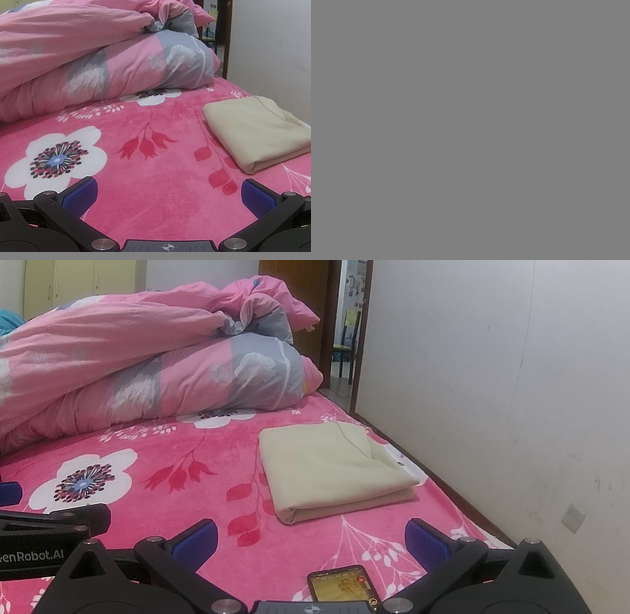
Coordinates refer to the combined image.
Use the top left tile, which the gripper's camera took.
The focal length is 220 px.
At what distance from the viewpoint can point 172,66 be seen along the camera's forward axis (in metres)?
0.731

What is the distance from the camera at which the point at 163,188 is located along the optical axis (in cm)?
38.9

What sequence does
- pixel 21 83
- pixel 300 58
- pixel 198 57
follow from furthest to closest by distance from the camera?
pixel 300 58 → pixel 198 57 → pixel 21 83

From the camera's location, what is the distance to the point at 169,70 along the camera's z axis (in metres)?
0.734

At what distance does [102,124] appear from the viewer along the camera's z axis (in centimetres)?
59.4

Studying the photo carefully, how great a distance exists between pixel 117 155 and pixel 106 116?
0.595 ft

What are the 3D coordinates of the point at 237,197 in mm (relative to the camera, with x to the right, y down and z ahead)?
(141, 126, 355)

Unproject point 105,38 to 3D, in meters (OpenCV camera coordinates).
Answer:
(-0.158, -0.270, 0.640)

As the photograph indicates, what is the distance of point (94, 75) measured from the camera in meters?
0.644

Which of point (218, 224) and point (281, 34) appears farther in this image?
point (281, 34)

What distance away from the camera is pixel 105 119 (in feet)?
2.018

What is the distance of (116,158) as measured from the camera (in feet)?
1.552

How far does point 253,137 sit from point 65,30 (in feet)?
1.782

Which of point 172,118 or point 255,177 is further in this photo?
point 172,118

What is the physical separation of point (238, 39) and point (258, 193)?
1.986m

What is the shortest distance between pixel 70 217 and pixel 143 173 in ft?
1.181

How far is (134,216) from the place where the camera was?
1.098 feet
